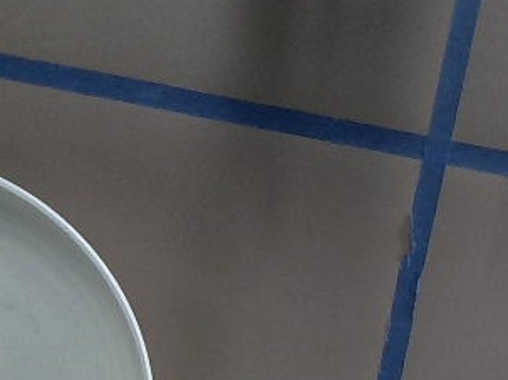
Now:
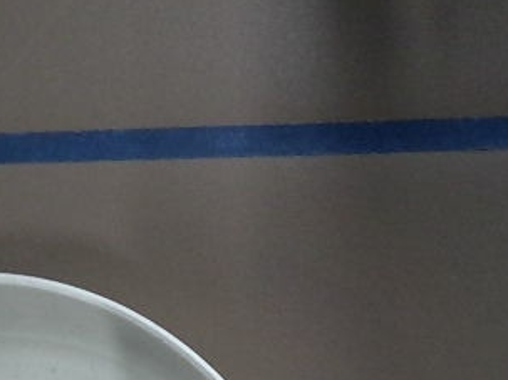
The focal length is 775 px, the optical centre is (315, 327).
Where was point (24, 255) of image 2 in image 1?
out of view
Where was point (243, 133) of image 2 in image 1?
[160, 88]
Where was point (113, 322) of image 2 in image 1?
[34, 212]
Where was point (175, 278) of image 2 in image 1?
[88, 188]
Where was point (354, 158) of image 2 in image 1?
[240, 127]
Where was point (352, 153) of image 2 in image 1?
[240, 123]
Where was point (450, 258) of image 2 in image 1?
[295, 217]
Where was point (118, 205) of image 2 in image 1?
[53, 122]
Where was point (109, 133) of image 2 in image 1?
[56, 64]
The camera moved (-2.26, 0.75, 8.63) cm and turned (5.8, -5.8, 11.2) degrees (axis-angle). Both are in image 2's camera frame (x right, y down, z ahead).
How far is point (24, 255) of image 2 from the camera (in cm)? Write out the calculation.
Same point in image 1: out of view, so can't triangulate
Estimated depth ≈ 25.4 cm
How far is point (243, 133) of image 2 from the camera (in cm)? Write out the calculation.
Same point in image 1: (160, 88)
Lens distortion: small
Without the rotation = (160, 88) rotated by (-5.8, 5.8, -11.2) degrees = (208, 200)
Shift in y = 200 − 133 = 67 px
Pixels from centre = 200 − 327 = -127 px
Depth = (focal length × move down − pixels from centre × move ahead) ÷ shift = (775 × 0.75 − (-127) × 8.63) ÷ 67 = (581.25 − (-1096.01)) ÷ 67 = 1677.26 ÷ 67 = 25.0 cm
